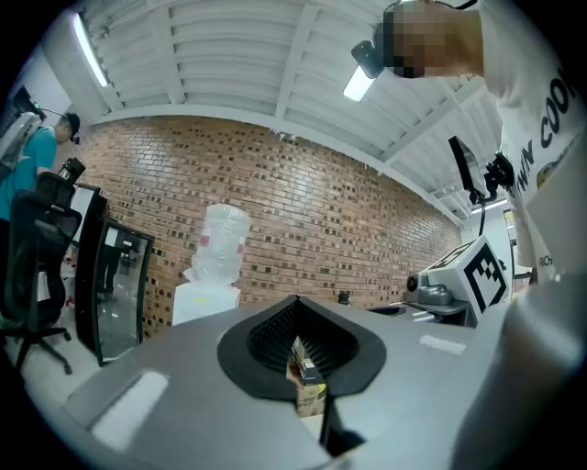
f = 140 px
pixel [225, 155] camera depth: 1.10 metres
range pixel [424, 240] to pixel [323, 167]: 1.89 metres
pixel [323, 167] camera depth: 1.36 metres
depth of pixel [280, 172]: 1.21 metres
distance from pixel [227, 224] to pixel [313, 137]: 1.43 metres
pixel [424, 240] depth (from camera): 1.67 metres
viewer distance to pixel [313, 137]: 1.42 metres
